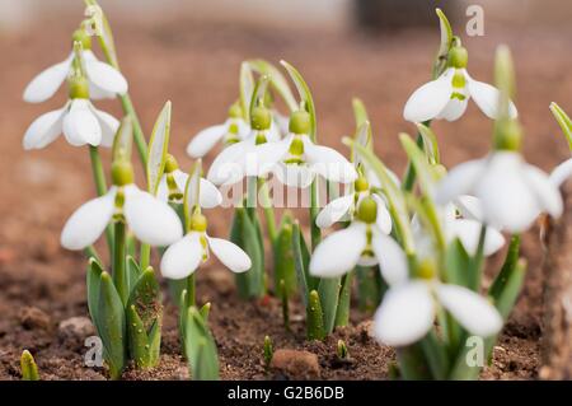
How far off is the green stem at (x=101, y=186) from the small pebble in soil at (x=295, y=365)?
About 0.116 metres.
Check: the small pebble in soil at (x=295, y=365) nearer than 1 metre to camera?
Yes.
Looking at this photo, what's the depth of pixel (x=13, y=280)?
About 0.674 metres.
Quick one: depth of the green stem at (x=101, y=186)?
About 0.541 metres.
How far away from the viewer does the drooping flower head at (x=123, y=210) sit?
About 0.443 metres.
